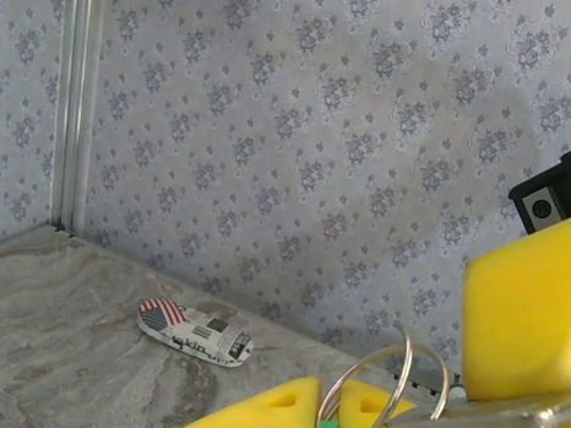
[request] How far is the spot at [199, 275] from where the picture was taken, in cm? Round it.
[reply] Roughly 87 cm.
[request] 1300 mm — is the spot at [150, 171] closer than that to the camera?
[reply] Yes.
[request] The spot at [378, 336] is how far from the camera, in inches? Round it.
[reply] About 31 in from the camera.
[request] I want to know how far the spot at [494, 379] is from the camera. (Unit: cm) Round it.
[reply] Approximately 7 cm.
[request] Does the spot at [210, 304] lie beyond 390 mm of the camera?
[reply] Yes.
